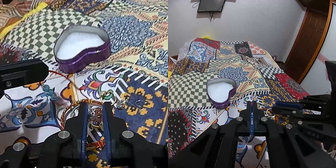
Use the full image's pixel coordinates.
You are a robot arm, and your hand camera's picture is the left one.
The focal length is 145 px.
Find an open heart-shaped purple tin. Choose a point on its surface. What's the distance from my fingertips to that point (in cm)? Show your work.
Where the fingertips would meet: pixel (93, 110), depth ≈ 12.9 cm
Open heart-shaped purple tin: pixel (82, 52), depth ≈ 23.1 cm
Forward = object depth - fingertip depth = 23.1 - 12.9 = 10.2 cm
Right of the fingertips ≈ -1.7 cm
Down from the fingertips ≈ -6.7 cm
Total distance = √(forward² + right² + down²) = √(10.2² + (-1.7)² + (-6.7)²) = 12.3 cm
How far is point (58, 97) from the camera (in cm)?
18.1
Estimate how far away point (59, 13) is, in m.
0.37
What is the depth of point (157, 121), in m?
0.14
